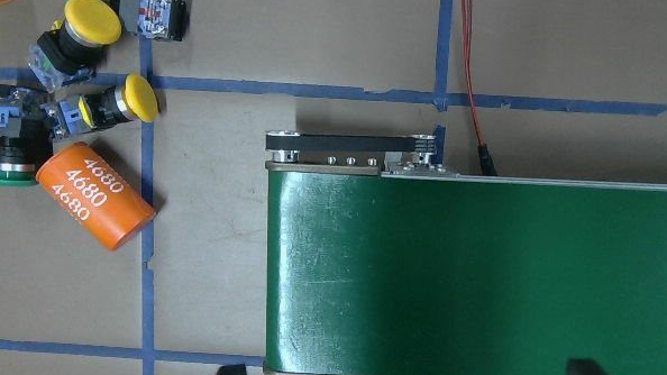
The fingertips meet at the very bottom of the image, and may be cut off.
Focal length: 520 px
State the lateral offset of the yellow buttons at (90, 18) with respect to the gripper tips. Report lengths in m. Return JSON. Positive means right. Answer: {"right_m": -0.206}
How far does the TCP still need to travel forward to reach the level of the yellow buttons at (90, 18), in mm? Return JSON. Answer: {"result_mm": 223}
